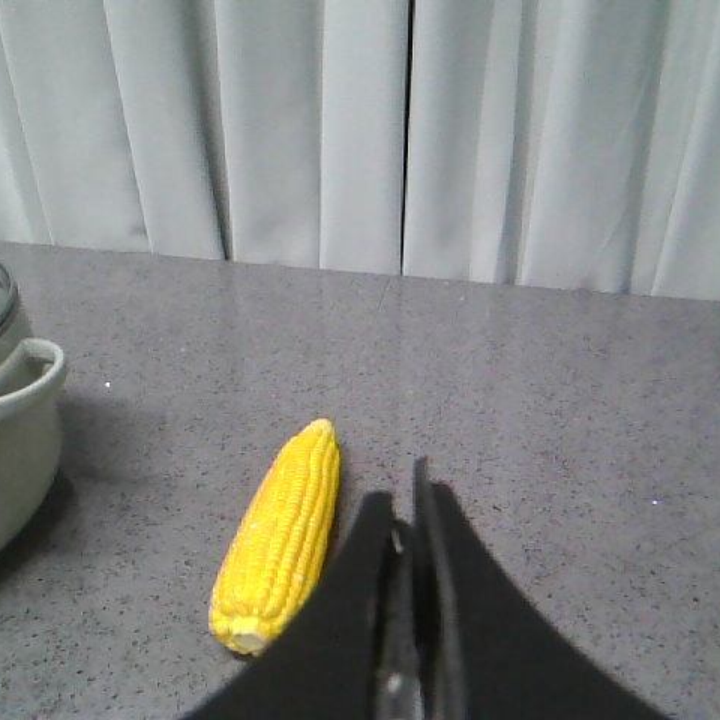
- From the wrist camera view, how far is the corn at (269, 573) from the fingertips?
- 27.8 centimeters
